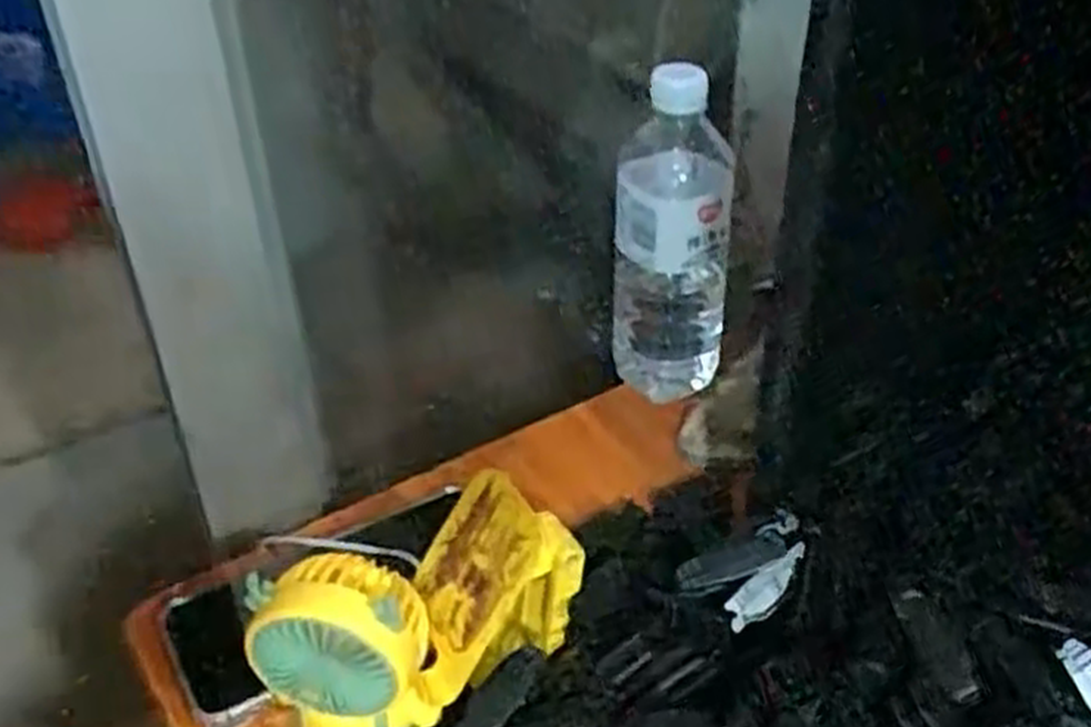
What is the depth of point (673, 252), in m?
0.616
